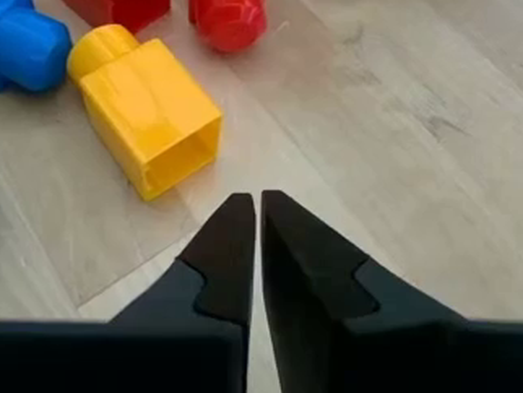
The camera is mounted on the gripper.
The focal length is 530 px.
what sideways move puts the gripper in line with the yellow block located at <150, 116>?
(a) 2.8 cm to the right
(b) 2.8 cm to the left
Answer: b
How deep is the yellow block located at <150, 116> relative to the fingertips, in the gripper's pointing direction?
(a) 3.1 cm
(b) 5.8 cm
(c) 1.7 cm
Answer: b
